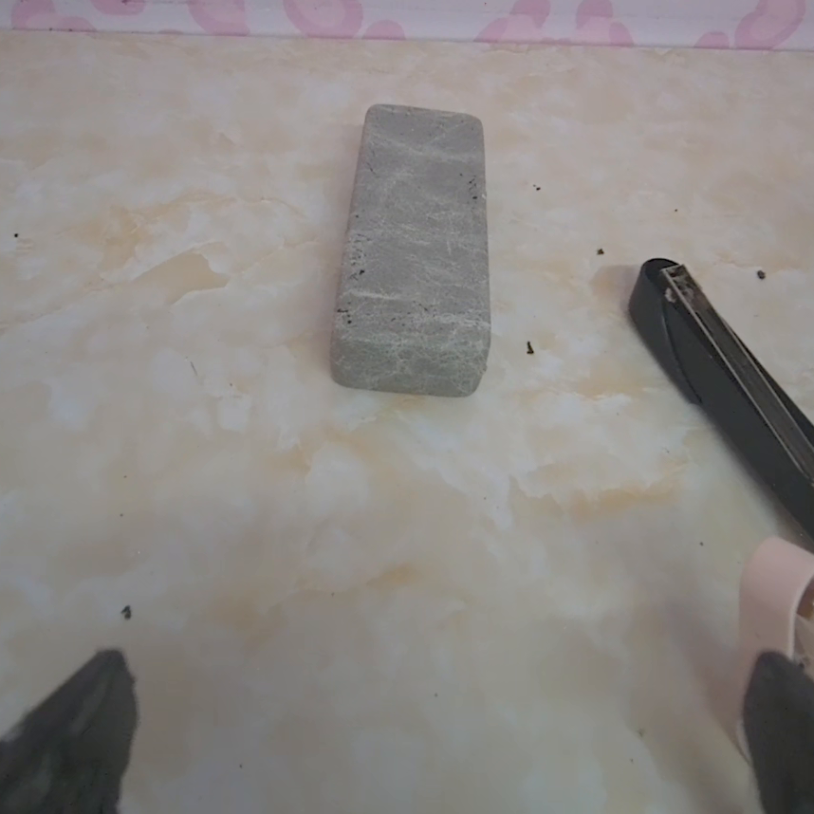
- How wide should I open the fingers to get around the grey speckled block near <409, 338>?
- 6.3 cm.
